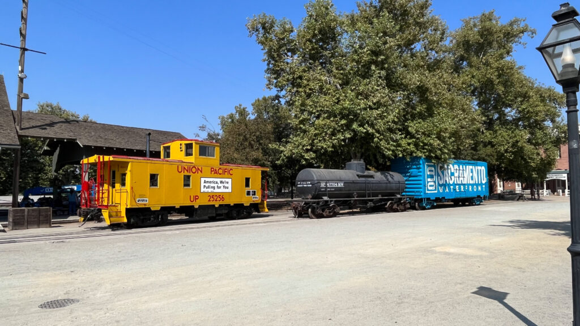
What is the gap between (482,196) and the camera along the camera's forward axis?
34.9 metres

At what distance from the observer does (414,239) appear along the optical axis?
38.7 ft

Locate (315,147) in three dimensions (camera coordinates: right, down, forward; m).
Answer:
(1.76, -1.07, 26.91)

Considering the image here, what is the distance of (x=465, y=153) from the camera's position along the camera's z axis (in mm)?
41062

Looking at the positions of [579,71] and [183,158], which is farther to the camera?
[183,158]

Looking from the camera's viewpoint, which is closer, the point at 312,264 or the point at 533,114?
the point at 312,264

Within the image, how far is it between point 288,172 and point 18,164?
70.7 ft

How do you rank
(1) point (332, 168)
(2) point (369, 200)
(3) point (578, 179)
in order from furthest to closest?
(1) point (332, 168) → (2) point (369, 200) → (3) point (578, 179)

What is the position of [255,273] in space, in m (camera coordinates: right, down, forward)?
(-0.67, 2.15, 7.68)

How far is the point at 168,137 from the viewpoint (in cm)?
3014

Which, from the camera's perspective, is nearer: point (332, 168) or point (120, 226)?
point (120, 226)

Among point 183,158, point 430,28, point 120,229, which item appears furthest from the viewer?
point 430,28

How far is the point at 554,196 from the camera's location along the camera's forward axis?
189 ft

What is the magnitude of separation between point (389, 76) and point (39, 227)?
23876mm

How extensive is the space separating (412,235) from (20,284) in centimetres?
1044

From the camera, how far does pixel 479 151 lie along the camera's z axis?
4131 centimetres

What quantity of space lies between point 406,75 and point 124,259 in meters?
25.3

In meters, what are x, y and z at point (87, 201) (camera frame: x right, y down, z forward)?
(-8.68, 1.66, 16.84)

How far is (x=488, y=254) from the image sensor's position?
930 cm

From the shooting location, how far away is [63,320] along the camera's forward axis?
5.11 metres

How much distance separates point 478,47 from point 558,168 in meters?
33.8

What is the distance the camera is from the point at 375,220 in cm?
1914

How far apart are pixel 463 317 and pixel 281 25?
2950cm
